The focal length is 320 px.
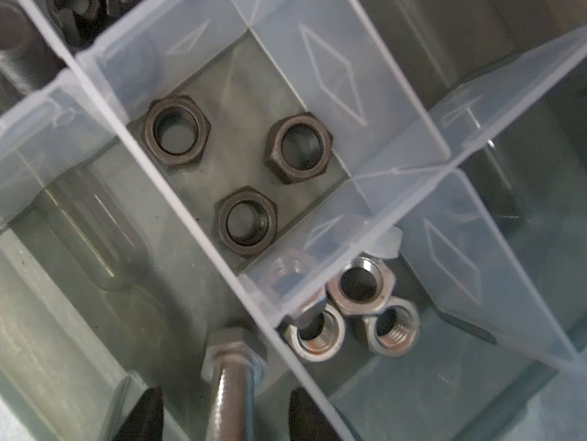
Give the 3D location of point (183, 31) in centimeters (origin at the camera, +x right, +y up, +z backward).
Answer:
(-3.2, 5.1, -8.8)

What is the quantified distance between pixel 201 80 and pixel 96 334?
0.106m

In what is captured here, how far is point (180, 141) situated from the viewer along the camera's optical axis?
121 millimetres

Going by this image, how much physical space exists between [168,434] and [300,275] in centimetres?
9.7

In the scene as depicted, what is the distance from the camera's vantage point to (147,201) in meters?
0.120

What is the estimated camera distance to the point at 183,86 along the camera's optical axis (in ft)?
0.403

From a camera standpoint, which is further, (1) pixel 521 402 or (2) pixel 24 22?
(1) pixel 521 402

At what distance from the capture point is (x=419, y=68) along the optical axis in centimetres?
15.4

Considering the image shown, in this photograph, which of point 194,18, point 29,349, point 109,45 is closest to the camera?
point 109,45

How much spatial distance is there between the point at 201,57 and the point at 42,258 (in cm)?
9.6

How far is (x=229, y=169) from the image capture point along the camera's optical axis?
0.429ft

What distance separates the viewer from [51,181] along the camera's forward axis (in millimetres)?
105

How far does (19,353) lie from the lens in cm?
10.9

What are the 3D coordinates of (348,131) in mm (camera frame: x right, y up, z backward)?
(18, 30, -122)

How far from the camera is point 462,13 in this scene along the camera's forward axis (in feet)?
0.454

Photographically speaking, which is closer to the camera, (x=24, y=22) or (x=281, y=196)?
(x=24, y=22)

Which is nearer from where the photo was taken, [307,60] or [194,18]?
[194,18]

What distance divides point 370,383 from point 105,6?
0.603 ft

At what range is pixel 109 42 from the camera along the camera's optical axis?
64 millimetres

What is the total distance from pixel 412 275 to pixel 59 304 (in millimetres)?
151

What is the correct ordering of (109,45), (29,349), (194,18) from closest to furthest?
(109,45)
(194,18)
(29,349)

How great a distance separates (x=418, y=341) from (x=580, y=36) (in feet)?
0.372

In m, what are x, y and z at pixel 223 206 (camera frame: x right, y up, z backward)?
(-0.027, 0.005, -0.116)
